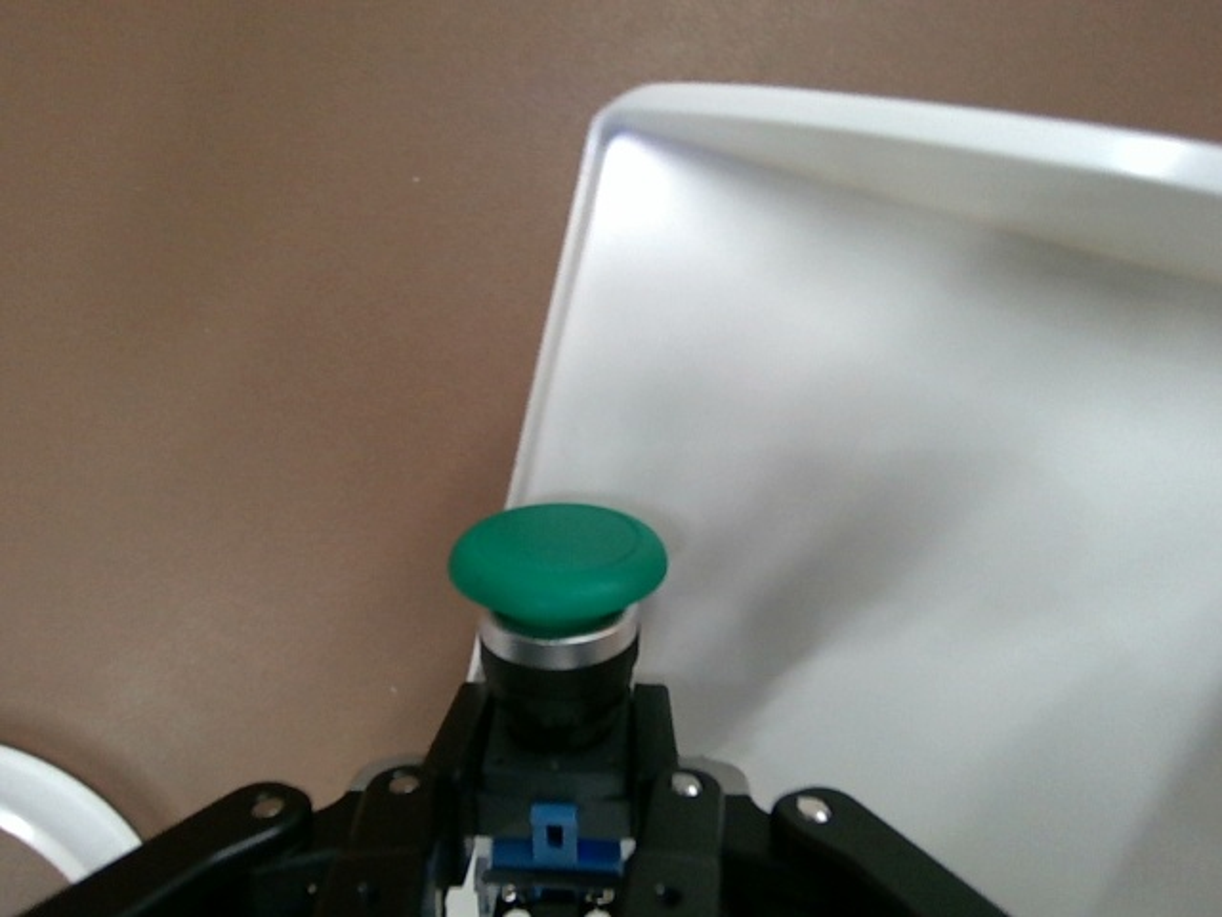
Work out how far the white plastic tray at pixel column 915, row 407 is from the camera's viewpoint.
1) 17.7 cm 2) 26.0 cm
1
